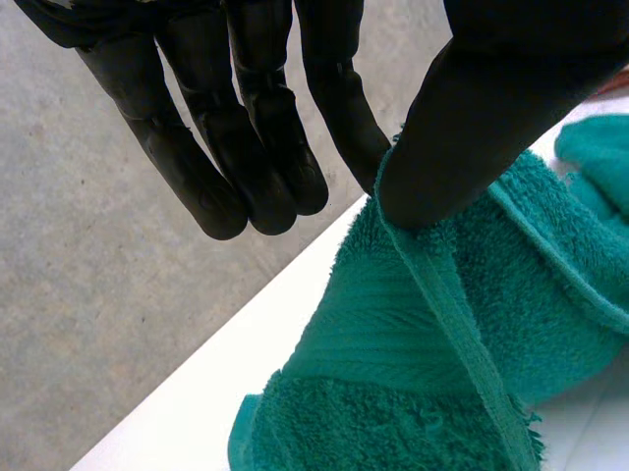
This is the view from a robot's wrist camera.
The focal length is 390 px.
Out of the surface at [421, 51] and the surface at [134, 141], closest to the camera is the surface at [134, 141].
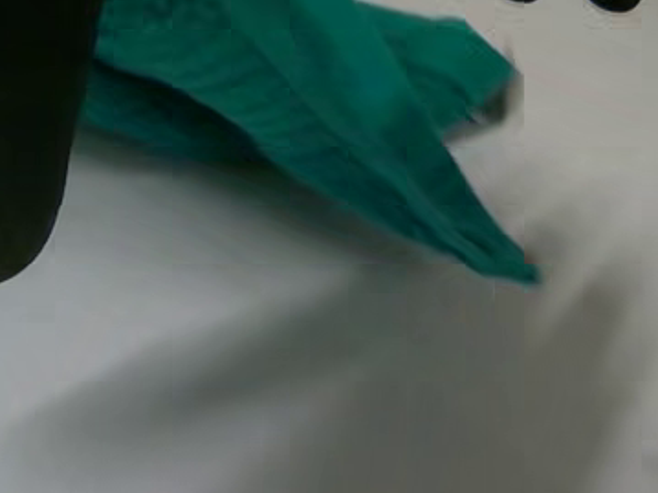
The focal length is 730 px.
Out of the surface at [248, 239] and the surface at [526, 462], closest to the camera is the surface at [526, 462].
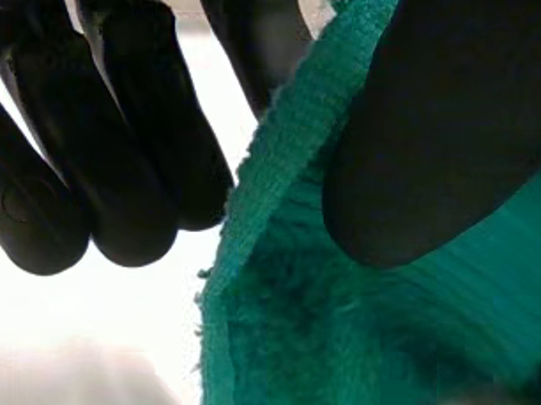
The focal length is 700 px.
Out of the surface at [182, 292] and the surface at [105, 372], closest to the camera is the surface at [105, 372].
